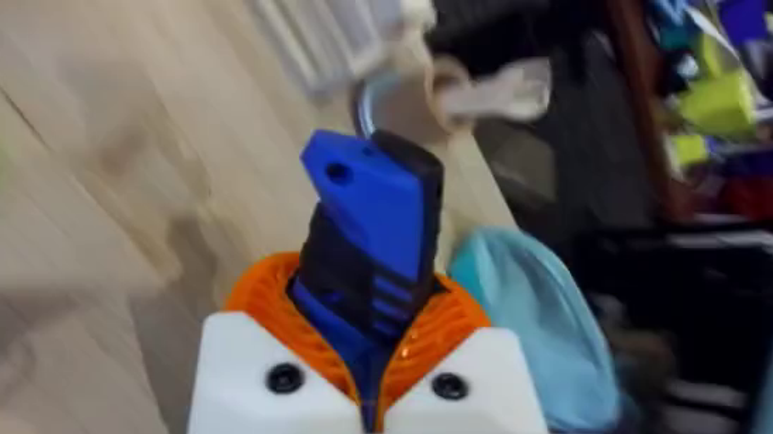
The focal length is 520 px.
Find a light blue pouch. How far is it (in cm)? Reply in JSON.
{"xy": [507, 268], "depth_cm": 43.4}
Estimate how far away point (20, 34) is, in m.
0.26
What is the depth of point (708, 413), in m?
2.15
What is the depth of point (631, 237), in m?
2.25
